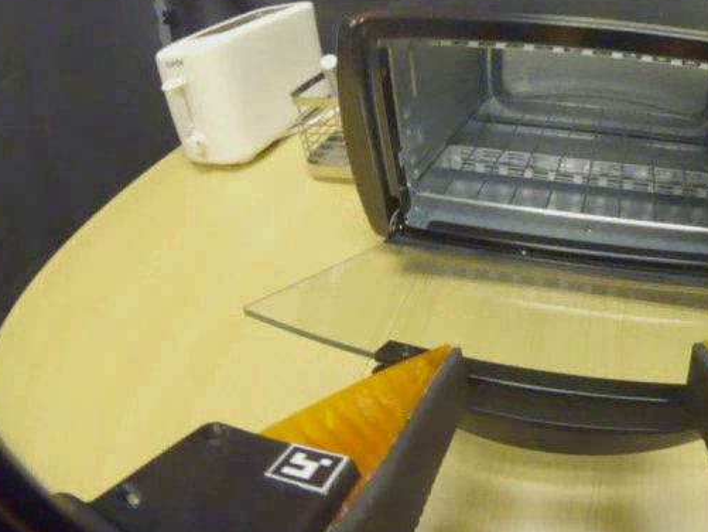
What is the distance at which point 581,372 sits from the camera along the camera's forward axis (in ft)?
0.793

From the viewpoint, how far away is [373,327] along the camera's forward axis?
313 mm

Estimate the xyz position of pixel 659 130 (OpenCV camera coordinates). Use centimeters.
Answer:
(28.2, -14.5, 33.8)

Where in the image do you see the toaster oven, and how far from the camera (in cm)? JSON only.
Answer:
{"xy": [625, 137], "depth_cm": 34.0}

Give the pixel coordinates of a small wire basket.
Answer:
(317, 129)

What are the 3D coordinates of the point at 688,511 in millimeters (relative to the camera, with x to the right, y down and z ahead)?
(135, 156, 153)

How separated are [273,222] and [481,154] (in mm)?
213

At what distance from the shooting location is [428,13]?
0.210 meters

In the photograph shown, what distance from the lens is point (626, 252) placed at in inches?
10.05

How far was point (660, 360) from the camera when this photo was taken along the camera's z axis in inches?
8.99

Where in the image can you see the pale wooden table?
(130,328)

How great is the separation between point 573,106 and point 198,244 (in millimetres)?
417

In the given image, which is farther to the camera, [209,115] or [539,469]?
[209,115]

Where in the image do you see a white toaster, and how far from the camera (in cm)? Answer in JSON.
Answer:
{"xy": [235, 79], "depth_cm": 46.0}

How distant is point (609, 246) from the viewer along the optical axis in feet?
0.860

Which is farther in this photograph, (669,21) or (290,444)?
(669,21)

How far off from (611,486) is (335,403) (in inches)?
6.29

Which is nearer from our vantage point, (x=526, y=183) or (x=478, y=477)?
(x=478, y=477)

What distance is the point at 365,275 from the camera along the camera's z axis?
1.177 ft

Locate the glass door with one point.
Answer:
(540, 316)

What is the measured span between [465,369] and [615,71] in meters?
0.391

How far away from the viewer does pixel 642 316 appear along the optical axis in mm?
260

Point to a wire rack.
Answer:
(582, 174)
